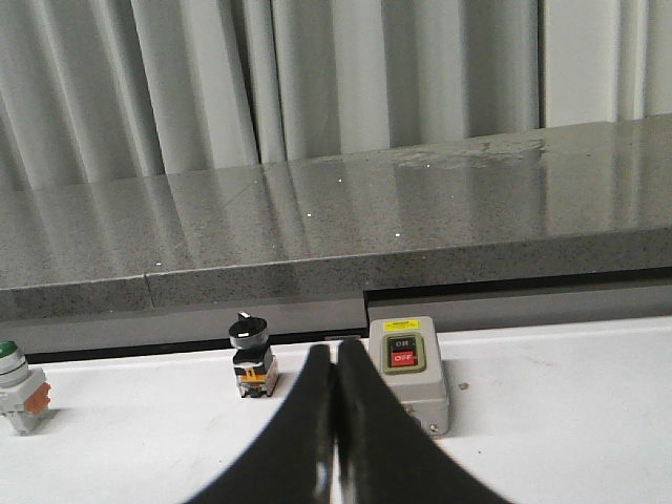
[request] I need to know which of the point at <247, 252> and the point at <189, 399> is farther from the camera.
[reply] the point at <247, 252>
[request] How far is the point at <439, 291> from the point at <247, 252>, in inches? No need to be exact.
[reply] around 8 inches
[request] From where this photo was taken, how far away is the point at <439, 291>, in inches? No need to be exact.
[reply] around 20 inches
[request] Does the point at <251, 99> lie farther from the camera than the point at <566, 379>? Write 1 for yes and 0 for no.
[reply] 1
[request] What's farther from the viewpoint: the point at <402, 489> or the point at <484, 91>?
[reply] the point at <484, 91>
